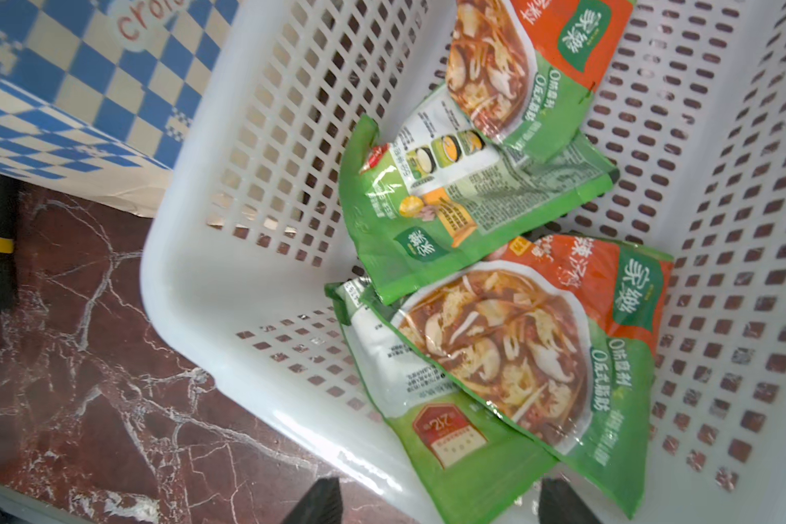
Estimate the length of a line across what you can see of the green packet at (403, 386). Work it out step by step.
Real span ≈ 12.6 cm
Edge pixels: (334, 308), (509, 505)
Apparent span = √((509 − 334)² + (505 − 308)²) = 264 px
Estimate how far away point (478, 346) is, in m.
0.169
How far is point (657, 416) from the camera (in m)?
0.154
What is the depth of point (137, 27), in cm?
13.2
